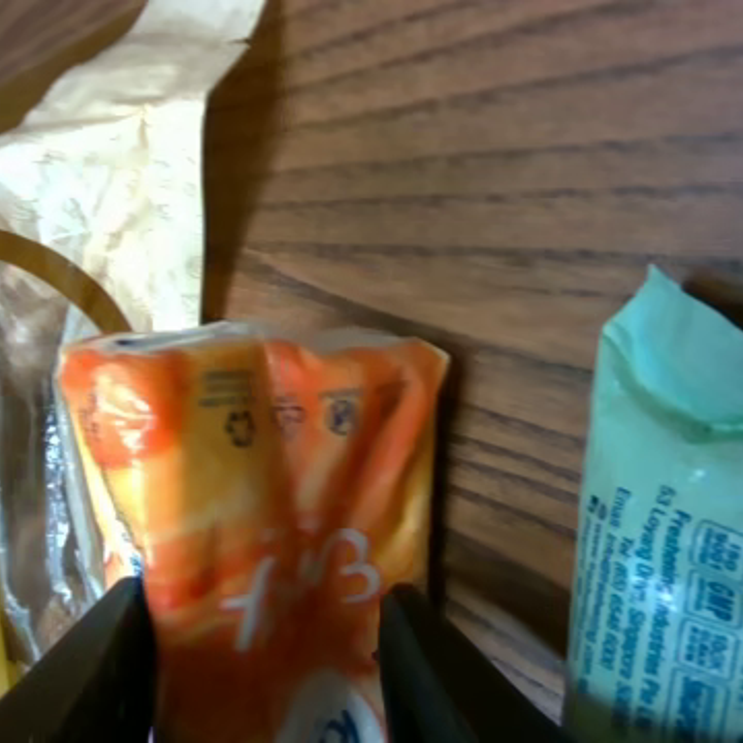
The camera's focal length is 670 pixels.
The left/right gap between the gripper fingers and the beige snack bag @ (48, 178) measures 4.3 cm left.
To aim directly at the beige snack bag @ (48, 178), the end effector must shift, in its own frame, up.
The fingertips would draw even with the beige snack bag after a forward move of 5.8 cm.
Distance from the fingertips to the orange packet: 2.9 cm.
